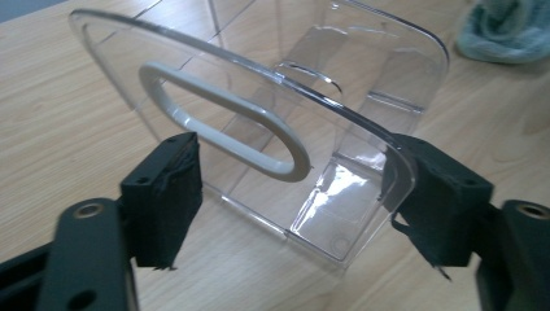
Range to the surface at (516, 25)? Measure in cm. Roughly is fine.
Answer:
27 centimetres
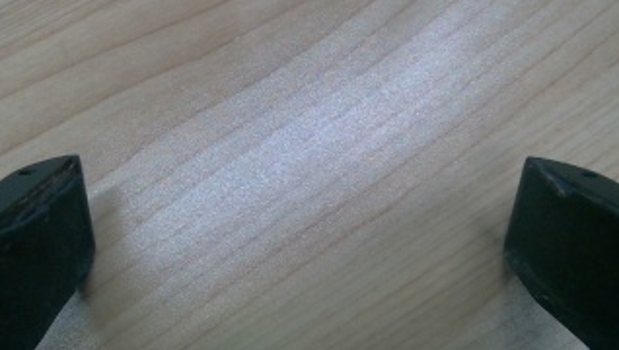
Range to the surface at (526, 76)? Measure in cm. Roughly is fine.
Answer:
12 centimetres
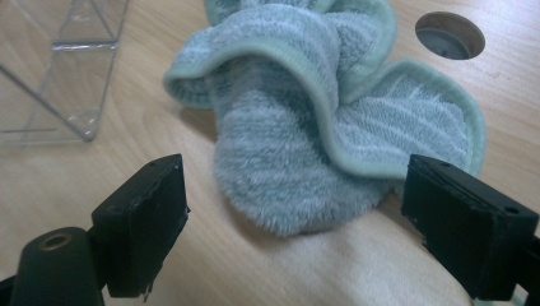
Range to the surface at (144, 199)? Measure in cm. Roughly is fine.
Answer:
7 centimetres
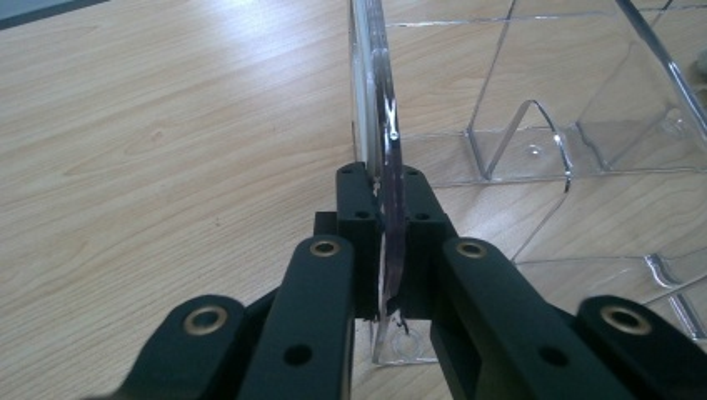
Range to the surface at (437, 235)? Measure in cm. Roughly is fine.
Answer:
8 centimetres
